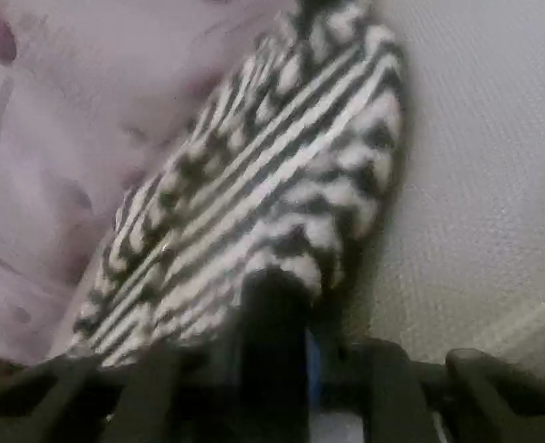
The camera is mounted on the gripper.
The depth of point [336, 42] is 31 centimetres.
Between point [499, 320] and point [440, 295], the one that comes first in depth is point [499, 320].
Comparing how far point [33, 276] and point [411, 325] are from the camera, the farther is point [33, 276].
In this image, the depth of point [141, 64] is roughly 71 centimetres.
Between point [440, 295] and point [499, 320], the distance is 3 centimetres.
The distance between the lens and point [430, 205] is 17 centimetres.
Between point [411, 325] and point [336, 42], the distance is 22 centimetres.
